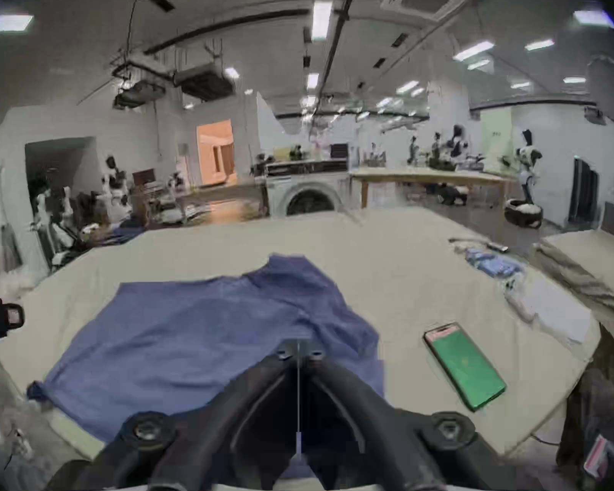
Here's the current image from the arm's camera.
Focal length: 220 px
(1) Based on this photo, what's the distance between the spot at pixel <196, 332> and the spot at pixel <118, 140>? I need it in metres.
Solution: Roughly 6.098 metres.
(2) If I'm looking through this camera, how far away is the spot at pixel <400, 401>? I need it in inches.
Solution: The camera is 8.7 inches from the spot at pixel <400, 401>.
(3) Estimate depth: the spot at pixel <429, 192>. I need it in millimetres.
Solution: That's 4657 millimetres.
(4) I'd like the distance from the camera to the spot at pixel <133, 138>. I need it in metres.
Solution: Roughly 4.027 metres.
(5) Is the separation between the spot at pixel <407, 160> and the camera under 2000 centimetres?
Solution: Yep.
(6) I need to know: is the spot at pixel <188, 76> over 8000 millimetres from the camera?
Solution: Nope.
